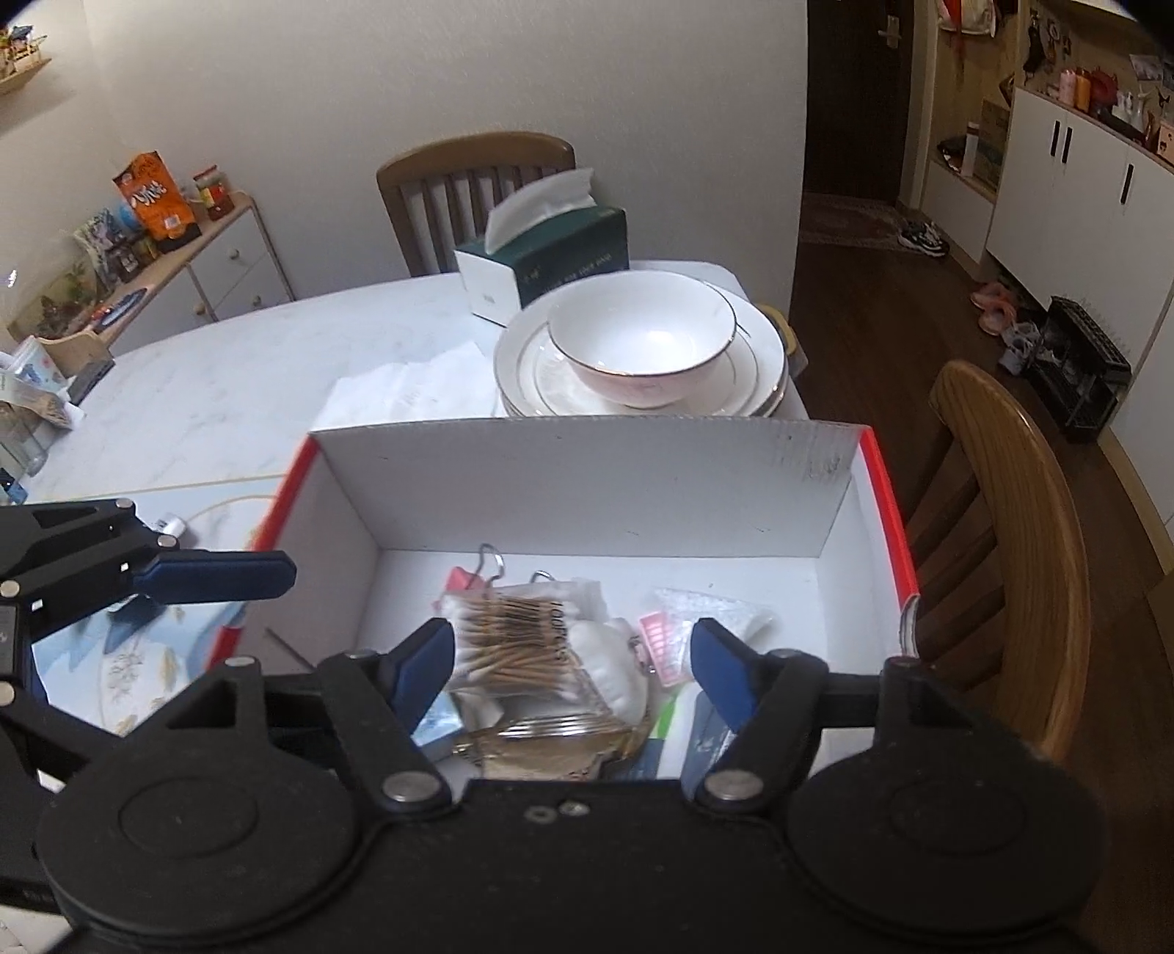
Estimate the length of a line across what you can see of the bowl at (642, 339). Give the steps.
Real size ≈ 10.9 cm
Edges: (552, 339), (733, 339)
Size in pixels = 733 - 552 = 181 px
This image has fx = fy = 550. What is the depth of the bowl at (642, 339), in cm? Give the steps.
Distance = focal length · real size / size in pixels = 550 · 10.9 / 181 = 33.1 cm
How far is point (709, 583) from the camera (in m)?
0.299
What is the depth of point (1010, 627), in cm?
28.1
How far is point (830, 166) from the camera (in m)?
2.196
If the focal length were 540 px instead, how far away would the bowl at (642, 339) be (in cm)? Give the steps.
Distance = focal length · real size / size in pixels = 540 · 10.9 / 181 = 32.5 cm
